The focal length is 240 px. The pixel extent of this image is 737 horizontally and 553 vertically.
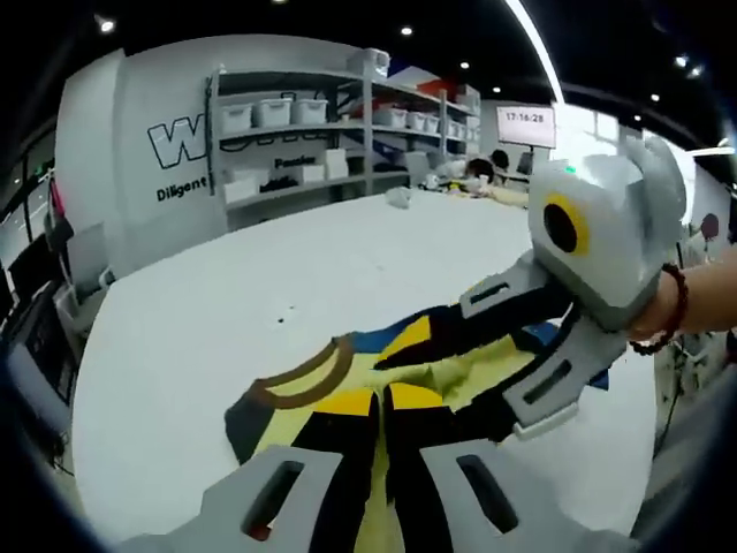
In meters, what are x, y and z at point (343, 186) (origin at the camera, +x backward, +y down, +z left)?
(-2.802, -1.093, 0.363)

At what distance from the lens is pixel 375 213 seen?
87.7 cm

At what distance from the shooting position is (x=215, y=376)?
0.833 ft

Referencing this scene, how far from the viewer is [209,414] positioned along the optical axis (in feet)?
0.666

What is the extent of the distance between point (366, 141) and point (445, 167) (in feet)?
2.817

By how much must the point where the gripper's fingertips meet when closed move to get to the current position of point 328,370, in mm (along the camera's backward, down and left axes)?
(-150, 61, 51)

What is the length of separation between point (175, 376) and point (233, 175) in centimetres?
192.4

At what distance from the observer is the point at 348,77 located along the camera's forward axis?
5.989ft

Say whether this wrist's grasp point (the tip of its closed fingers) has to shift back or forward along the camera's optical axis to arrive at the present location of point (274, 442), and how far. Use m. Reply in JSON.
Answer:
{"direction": "forward", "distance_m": 0.058}

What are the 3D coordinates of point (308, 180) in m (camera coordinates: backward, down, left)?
(-2.117, -0.904, 0.617)

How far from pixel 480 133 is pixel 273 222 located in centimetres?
536.0

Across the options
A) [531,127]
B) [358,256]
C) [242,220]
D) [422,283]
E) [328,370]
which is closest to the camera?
[328,370]

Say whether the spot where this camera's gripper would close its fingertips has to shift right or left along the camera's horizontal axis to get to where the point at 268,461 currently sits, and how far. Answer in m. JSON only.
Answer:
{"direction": "left", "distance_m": 0.026}

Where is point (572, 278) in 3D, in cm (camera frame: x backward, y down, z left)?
(-8.8, 0.1, -9.4)

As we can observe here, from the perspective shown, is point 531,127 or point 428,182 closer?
point 428,182

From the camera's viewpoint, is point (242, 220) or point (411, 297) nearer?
point (411, 297)

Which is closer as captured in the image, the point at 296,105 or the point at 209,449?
the point at 209,449

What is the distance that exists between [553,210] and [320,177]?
238.3 cm

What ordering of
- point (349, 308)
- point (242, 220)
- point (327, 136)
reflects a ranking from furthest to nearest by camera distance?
point (327, 136) > point (242, 220) > point (349, 308)

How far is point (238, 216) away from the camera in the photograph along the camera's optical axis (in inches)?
79.76

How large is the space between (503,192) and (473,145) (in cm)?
369.2

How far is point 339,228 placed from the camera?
733 mm

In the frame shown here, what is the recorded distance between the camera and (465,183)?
128.8 centimetres

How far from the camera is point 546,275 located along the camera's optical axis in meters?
0.118

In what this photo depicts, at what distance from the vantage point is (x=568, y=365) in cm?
7.7

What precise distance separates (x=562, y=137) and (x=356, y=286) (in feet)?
18.326

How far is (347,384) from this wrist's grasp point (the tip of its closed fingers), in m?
0.150
